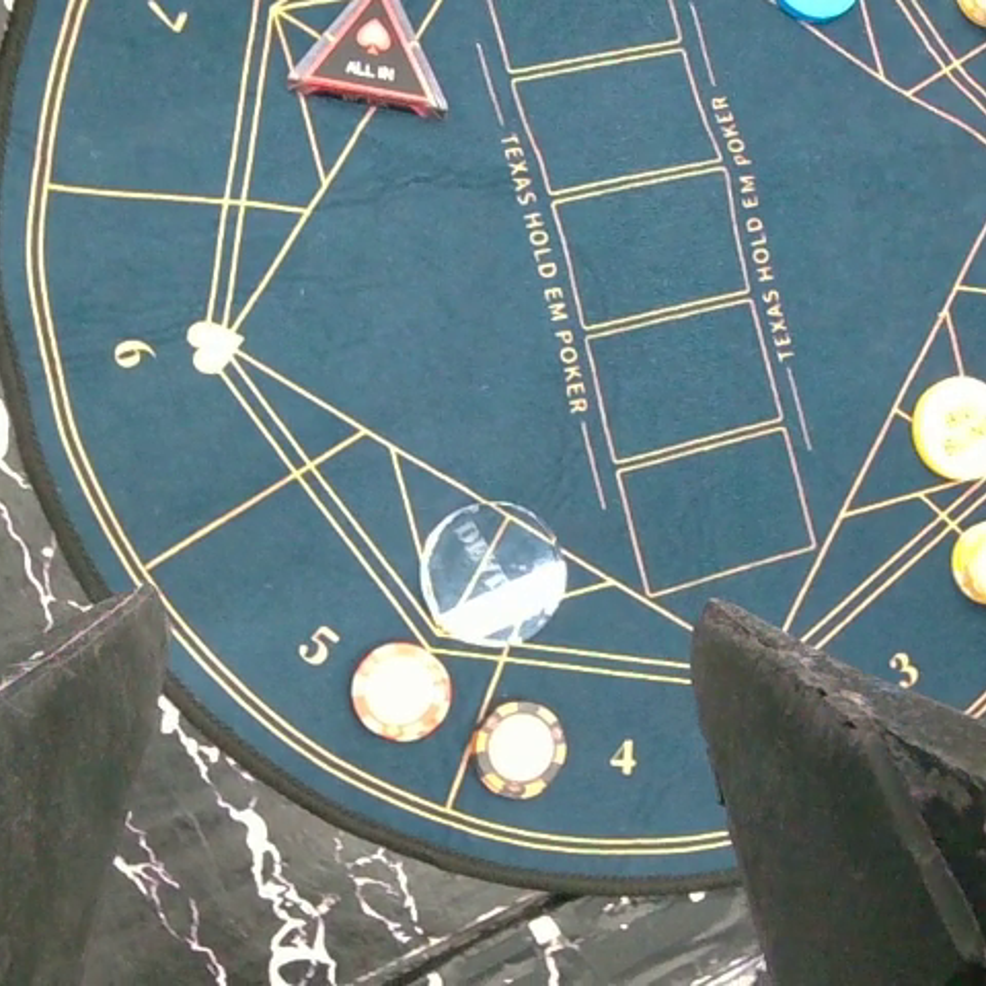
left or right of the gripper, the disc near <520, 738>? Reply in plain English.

Aligning the TCP with the disc near <520, 738> requires a shift to the right.

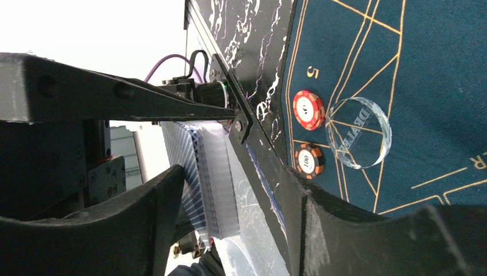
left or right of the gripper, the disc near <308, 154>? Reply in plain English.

Aligning the TCP with the disc near <308, 154> requires a shift to the right.

